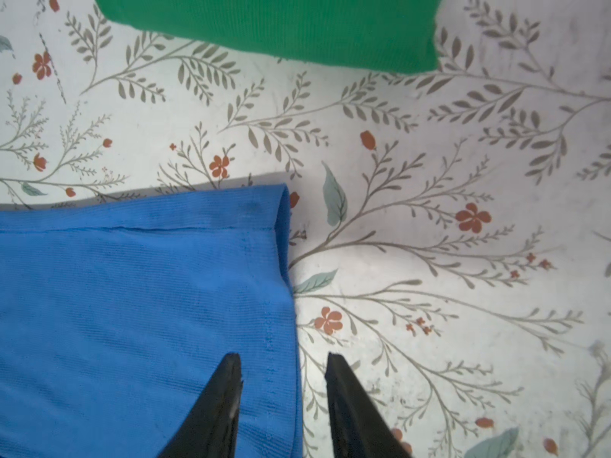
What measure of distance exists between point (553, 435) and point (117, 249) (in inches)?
10.47

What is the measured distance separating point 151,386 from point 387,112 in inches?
8.62

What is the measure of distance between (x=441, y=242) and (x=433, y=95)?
0.227 ft

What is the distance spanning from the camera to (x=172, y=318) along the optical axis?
161mm

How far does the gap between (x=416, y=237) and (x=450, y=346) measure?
58mm

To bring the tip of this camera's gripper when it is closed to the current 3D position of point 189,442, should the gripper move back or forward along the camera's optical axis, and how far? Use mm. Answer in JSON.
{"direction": "back", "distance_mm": 38}

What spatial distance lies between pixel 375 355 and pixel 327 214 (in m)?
0.080

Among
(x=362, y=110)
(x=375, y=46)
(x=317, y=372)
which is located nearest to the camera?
(x=375, y=46)

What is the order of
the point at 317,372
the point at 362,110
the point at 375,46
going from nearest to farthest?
the point at 375,46, the point at 362,110, the point at 317,372

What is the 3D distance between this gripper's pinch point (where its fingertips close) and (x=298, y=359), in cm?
6.6

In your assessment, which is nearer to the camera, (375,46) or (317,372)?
(375,46)

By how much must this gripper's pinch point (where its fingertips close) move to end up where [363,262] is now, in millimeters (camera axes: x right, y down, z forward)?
(41, -31, 50)

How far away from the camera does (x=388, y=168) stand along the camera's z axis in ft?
0.453

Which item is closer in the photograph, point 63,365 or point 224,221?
point 224,221

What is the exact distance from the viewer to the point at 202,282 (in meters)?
0.156

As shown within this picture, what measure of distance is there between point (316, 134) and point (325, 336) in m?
0.108

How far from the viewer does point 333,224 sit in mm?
145

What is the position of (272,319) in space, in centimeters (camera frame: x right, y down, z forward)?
(-2.1, 5.1, 15.4)

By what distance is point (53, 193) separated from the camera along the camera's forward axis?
164 mm

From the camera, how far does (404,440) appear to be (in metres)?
0.154

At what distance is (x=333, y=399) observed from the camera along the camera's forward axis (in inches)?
3.32

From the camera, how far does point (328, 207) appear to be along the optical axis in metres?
0.144

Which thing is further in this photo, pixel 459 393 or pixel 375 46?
pixel 459 393

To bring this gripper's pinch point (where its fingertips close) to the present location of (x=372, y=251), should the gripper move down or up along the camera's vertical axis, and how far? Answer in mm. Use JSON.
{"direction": "up", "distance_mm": 37}

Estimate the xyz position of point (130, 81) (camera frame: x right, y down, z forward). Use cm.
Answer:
(-11.0, -8.7, 14.9)

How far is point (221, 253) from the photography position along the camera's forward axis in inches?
5.88

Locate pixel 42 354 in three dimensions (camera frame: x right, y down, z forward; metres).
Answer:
(-0.196, 0.088, 0.176)
